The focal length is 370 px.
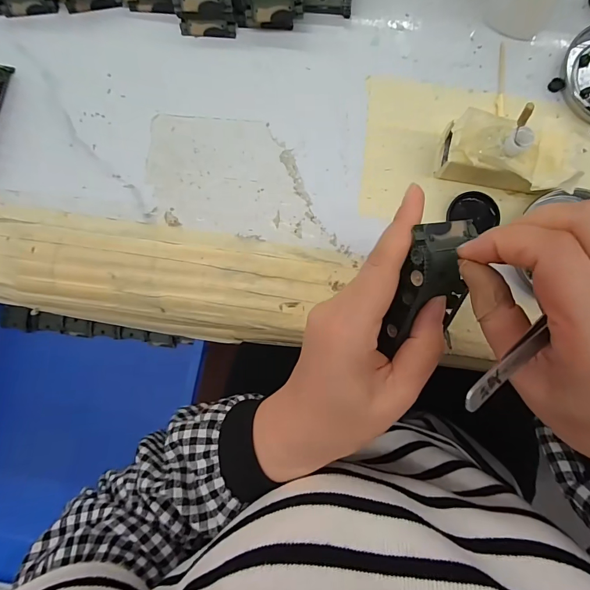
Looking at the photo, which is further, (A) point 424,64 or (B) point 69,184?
(B) point 69,184

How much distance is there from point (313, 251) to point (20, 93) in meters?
0.266

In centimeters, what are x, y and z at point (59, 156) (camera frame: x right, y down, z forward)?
(-17.9, -10.8, 29.7)

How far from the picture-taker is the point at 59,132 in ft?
0.977

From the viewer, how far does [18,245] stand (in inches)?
11.56

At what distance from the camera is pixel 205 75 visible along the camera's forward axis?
0.281 metres

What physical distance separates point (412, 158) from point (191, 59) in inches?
7.36

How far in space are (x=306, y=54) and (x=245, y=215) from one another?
0.134m

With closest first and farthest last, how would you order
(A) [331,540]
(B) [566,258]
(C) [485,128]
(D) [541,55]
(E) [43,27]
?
1. (B) [566,258]
2. (A) [331,540]
3. (C) [485,128]
4. (D) [541,55]
5. (E) [43,27]

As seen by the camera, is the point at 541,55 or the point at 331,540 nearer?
the point at 331,540

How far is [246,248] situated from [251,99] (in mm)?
116

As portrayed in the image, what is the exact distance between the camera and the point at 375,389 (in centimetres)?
18.5

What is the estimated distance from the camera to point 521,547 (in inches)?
7.18

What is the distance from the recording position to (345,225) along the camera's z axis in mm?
263

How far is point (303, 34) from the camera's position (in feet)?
0.894

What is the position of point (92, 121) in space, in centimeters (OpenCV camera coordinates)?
(-15.6, -13.6, 29.6)

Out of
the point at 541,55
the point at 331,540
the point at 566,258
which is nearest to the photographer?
the point at 566,258

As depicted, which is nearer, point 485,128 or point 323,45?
point 485,128

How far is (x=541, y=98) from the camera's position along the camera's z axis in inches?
9.49

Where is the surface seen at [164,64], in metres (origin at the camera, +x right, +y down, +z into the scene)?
(-0.099, -0.179, 0.285)

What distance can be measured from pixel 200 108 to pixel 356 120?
0.120 meters

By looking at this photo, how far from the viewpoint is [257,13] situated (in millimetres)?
261

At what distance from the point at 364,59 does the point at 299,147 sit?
0.275 ft
